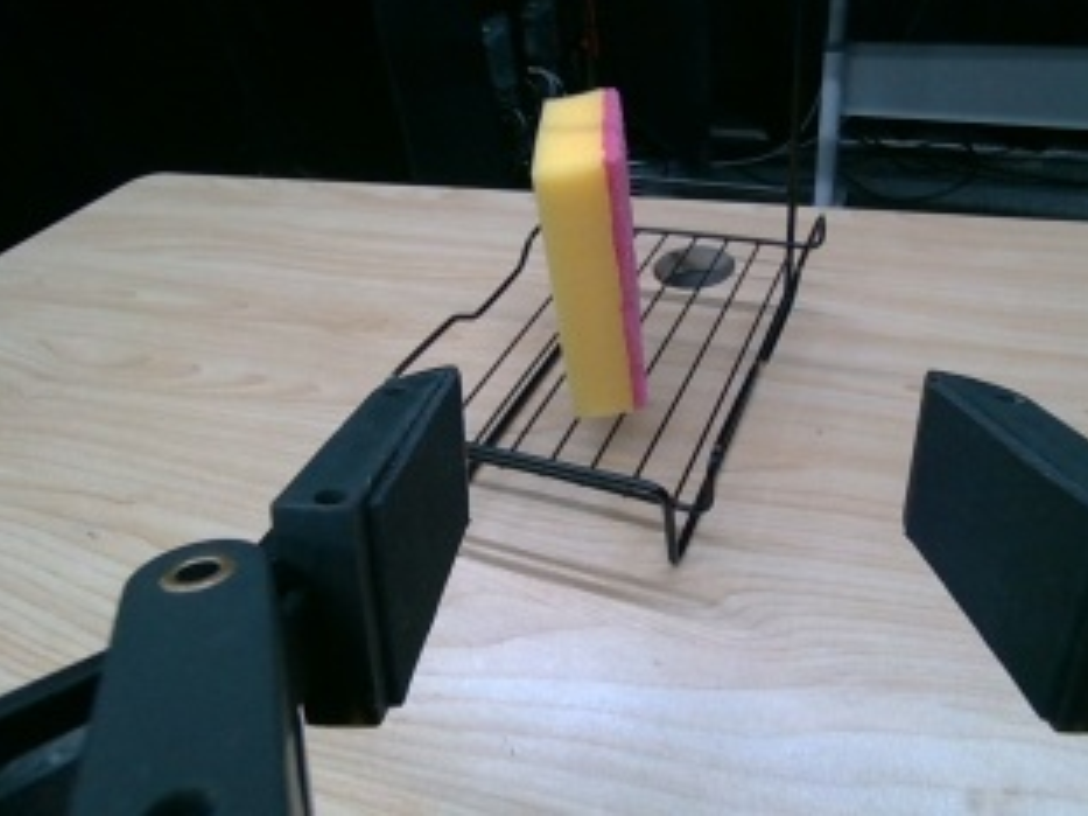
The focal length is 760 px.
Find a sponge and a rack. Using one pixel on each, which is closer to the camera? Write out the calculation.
Sponge: pixel (582, 190), depth ≈ 25.2 cm
Rack: pixel (645, 457), depth ≈ 34.3 cm
Comparison: 25.2 < 34.3
Closer to the camera: sponge
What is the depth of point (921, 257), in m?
0.443
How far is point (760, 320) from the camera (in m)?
0.412
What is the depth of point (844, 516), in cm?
30.5
